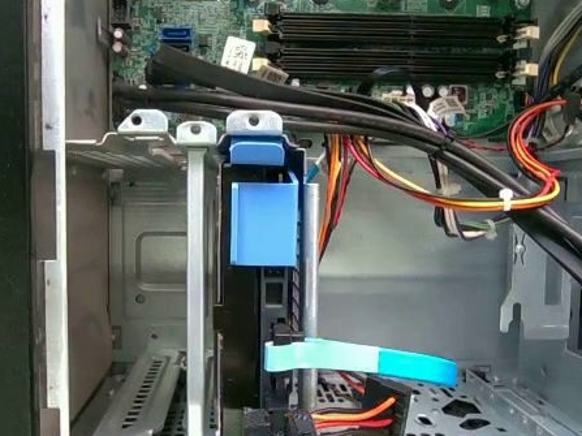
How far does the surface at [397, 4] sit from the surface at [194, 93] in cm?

around 14.4 centimetres

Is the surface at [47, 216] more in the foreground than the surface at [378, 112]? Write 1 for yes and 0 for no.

1

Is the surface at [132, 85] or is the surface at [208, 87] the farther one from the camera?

the surface at [132, 85]

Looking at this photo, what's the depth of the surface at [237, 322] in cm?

around 16.7 centimetres

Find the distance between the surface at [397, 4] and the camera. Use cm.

around 30.5 centimetres

